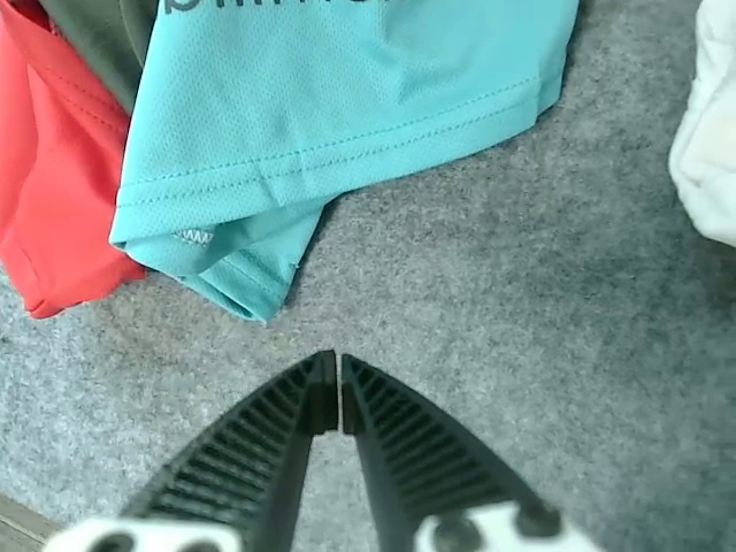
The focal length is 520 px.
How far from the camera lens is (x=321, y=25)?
156mm

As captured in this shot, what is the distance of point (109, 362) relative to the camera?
0.25 metres

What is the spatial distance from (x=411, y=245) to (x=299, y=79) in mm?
79

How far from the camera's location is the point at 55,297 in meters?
0.20

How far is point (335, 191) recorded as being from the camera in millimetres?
172

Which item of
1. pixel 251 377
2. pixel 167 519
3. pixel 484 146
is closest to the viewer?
pixel 167 519

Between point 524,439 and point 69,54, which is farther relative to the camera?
point 524,439

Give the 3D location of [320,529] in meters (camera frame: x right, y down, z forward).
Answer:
(-0.019, 0.107, 0.222)

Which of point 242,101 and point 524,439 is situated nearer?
point 242,101

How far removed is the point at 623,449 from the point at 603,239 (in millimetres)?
77

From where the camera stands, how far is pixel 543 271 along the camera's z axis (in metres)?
0.20

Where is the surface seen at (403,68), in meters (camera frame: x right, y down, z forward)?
(0.012, -0.067, 0.167)

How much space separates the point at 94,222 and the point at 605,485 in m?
0.21

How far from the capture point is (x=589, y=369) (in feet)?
0.64

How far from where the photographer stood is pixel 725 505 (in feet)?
0.60

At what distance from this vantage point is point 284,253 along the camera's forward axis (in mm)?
209

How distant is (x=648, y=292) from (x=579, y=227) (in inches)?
1.33

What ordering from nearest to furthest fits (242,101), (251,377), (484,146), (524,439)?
1. (242,101)
2. (484,146)
3. (524,439)
4. (251,377)

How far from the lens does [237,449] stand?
9.2 cm

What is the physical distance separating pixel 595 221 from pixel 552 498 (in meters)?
0.11

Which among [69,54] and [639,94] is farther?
[639,94]

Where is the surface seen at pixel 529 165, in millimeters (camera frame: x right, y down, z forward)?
(62, -43, 198)

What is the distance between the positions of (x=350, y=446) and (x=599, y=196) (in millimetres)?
139
